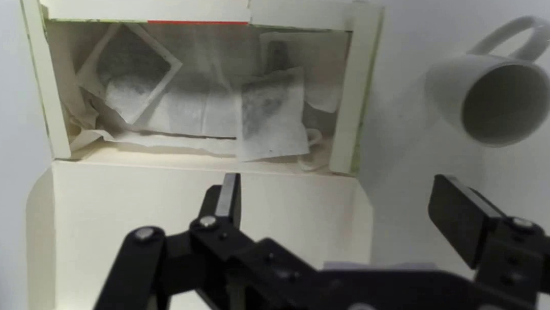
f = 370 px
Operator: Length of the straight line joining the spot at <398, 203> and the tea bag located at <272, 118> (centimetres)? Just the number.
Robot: 20.2
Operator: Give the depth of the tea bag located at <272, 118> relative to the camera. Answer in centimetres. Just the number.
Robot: 33.4
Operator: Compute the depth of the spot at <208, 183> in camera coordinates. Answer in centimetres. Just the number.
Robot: 28.9
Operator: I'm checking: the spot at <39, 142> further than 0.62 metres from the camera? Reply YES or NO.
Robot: NO
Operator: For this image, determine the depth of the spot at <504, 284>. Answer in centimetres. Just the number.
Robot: 8.8
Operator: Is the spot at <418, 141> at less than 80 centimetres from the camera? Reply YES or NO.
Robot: YES
